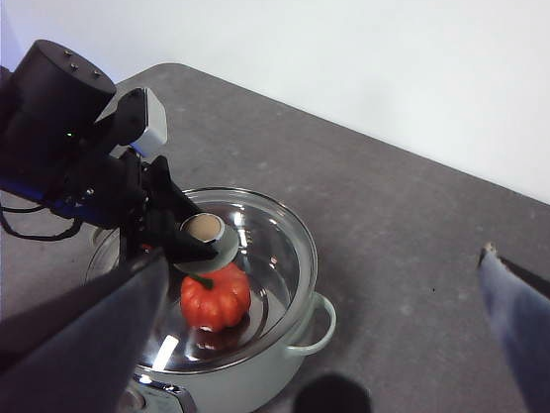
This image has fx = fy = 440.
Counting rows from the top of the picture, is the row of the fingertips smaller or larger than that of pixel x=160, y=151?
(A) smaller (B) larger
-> B
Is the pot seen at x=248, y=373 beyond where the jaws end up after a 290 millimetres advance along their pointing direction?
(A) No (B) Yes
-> A
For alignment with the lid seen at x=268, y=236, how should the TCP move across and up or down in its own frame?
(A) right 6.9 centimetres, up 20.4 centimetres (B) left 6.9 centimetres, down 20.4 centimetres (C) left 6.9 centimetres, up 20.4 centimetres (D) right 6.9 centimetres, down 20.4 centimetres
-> B
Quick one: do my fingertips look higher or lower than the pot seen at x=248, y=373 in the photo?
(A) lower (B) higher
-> B
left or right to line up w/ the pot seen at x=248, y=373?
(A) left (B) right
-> A
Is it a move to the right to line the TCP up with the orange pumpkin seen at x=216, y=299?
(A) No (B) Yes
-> A
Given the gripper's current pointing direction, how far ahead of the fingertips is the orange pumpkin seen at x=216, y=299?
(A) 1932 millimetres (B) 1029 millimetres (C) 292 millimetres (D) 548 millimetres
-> C
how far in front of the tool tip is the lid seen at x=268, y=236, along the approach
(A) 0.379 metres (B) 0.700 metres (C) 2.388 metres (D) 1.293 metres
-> A
